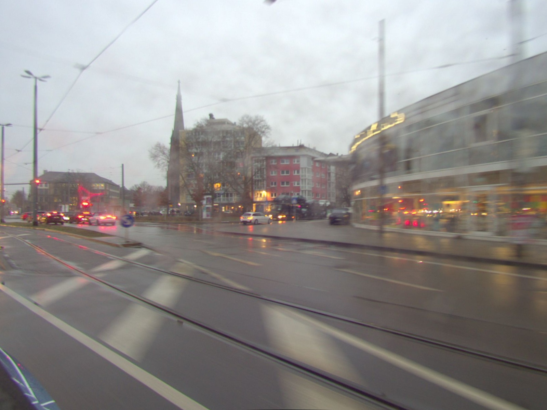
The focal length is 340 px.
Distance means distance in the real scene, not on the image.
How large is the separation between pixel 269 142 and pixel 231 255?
51.2 metres

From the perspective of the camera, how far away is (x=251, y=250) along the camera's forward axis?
13450mm

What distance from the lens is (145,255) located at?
11802mm

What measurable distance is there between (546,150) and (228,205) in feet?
218

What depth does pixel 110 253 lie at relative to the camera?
1241 cm

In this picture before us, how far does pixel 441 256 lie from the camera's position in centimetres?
1130

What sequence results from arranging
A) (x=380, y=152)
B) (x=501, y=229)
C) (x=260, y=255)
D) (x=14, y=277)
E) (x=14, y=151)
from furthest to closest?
(x=14, y=151) > (x=380, y=152) > (x=501, y=229) > (x=260, y=255) > (x=14, y=277)

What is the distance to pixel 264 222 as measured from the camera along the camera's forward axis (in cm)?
4165

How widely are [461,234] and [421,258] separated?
20.8 ft

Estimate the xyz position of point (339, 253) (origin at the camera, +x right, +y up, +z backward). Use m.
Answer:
(2.44, -1.71, -12.30)

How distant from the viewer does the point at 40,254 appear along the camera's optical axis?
41.1 feet

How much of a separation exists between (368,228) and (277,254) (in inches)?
556

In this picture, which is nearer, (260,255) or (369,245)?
(260,255)

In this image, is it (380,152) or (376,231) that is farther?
(376,231)

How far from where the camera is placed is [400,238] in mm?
16205

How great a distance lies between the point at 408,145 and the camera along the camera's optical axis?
78.1 feet

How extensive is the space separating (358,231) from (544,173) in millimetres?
11540

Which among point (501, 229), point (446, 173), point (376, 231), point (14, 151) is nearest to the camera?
point (501, 229)

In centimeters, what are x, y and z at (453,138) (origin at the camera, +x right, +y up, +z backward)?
(1125, 406, -2081)

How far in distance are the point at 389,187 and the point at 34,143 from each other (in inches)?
1314

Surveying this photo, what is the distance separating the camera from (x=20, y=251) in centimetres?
1351

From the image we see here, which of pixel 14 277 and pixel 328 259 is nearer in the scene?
pixel 14 277

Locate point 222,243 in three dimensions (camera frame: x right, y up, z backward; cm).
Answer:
(-253, -184, -1708)
